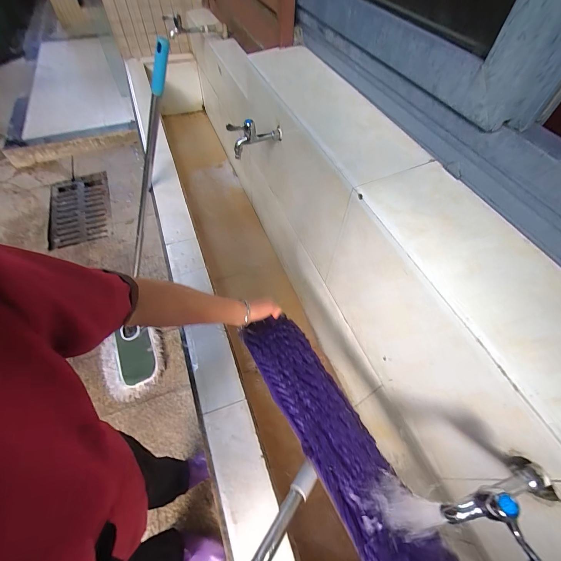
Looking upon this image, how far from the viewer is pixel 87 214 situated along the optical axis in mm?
2034

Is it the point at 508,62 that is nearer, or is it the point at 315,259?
the point at 508,62

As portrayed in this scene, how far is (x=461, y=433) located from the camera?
1.408 ft

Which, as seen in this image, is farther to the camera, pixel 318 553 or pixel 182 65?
pixel 182 65

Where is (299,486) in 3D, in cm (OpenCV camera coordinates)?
(2.7, 30.2, 42.3)

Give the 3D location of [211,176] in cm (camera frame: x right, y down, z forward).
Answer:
(-33.2, -49.9, 137.5)

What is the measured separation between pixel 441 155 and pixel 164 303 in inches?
20.95

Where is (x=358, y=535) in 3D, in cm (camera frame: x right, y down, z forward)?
(10.4, 34.3, 38.7)

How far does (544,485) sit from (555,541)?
7.1 cm

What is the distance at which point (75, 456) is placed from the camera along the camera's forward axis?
236 millimetres

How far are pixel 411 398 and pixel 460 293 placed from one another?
249mm

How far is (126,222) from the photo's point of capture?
1967 millimetres

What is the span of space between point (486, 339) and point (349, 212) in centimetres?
29.6

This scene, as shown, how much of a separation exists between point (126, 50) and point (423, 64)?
160.3 centimetres

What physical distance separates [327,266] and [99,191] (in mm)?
2035

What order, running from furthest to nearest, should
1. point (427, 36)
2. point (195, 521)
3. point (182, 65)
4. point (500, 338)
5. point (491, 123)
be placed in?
point (182, 65) > point (195, 521) > point (427, 36) > point (491, 123) > point (500, 338)

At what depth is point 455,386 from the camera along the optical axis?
412 millimetres

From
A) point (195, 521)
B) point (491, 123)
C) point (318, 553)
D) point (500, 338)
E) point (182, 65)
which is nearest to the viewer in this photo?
point (500, 338)

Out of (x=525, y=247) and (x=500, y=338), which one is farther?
(x=525, y=247)

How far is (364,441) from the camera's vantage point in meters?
0.486

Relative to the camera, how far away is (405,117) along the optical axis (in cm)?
56.0

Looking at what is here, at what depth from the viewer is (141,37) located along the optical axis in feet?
5.318

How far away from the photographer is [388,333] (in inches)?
21.37
